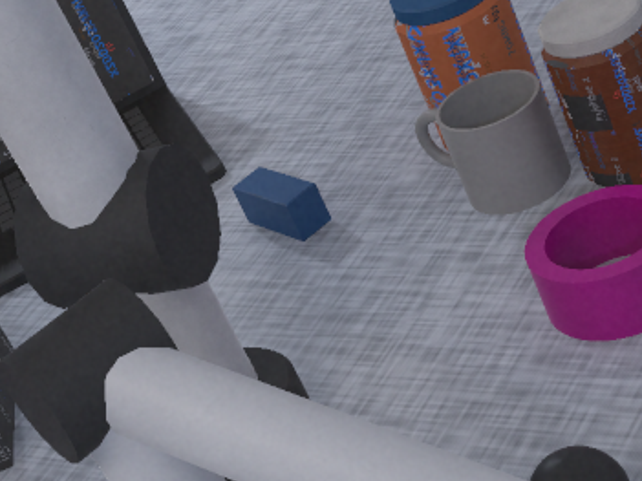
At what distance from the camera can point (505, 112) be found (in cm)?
127.6

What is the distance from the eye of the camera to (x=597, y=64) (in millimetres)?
1142

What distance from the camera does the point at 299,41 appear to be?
1.637 m

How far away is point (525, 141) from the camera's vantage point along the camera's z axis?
3.962 ft
